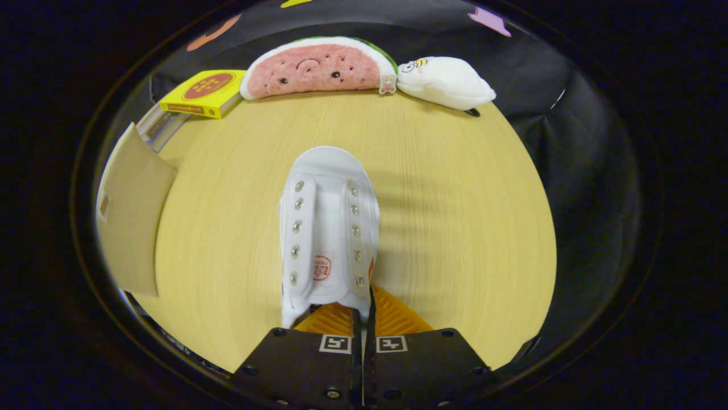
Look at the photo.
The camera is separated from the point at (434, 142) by 26.1 centimeters.
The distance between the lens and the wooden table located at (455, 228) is 20.2 centimeters.
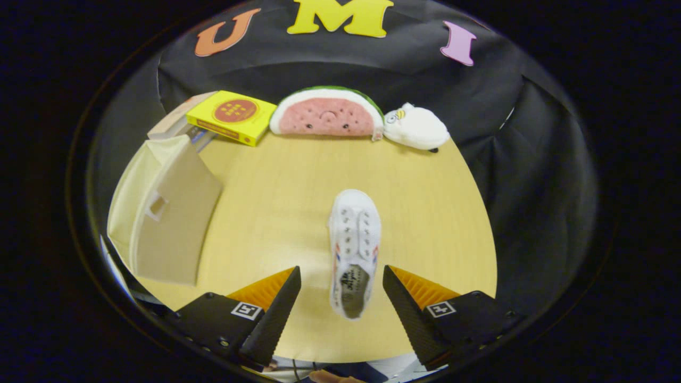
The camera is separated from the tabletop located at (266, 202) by 30.4 centimeters.
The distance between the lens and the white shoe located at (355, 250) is 21.1 centimeters.
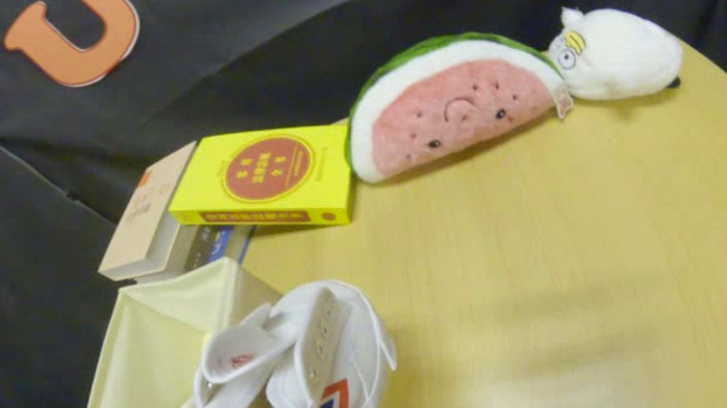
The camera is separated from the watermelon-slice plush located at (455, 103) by 41.5 centimeters.
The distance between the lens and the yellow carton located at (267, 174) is 51.4 centimeters.
